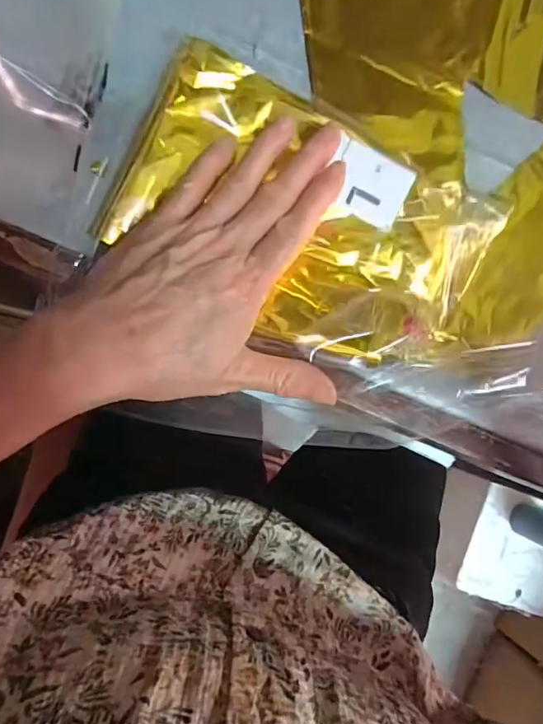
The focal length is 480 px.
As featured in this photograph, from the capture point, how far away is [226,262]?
0.851 feet

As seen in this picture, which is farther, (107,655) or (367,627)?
(367,627)

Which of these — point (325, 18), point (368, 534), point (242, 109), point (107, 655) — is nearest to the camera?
point (107, 655)

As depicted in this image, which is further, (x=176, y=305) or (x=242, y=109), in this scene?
(x=242, y=109)

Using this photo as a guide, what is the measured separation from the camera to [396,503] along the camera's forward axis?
0.553 m

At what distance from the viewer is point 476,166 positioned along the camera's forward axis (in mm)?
332

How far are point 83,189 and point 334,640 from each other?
0.342m

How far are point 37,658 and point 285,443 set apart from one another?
1.281 ft

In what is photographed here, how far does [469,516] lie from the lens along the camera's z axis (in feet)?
3.053

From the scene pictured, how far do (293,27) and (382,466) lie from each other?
43.5 centimetres

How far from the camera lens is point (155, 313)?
0.790 feet

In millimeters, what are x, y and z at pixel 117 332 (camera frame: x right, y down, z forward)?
(-75, -14, 236)

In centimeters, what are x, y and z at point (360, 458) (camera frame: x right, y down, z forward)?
(10.7, 11.6, 57.3)

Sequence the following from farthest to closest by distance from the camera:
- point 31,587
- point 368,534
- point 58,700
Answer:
point 368,534 > point 31,587 > point 58,700

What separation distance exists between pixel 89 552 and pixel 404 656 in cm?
24.1

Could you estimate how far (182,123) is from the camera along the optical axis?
282mm

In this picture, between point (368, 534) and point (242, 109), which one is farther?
point (368, 534)

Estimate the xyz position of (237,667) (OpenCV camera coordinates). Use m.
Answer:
(-0.016, 0.146, 0.225)

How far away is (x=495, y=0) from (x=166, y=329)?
32.9 cm

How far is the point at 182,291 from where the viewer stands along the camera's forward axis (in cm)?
24.6

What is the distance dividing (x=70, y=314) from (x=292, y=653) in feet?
0.697

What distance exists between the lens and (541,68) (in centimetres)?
34.5

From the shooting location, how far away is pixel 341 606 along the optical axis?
0.349m
